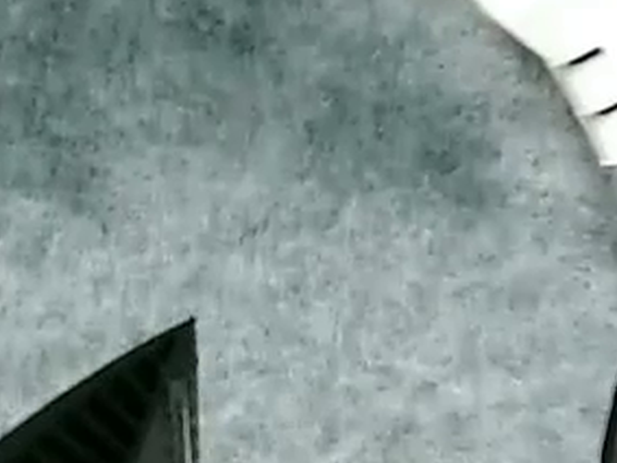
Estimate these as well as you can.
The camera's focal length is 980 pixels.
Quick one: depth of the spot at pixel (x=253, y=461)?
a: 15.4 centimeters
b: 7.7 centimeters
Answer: a
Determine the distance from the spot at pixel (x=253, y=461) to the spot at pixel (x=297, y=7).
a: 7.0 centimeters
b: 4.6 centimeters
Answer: a
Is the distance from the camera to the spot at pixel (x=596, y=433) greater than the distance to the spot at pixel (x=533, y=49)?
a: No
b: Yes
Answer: b
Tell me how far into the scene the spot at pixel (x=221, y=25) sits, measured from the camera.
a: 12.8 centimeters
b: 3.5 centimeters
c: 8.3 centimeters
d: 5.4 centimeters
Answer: a
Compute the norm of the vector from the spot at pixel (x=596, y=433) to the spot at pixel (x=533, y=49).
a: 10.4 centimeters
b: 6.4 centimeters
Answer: b
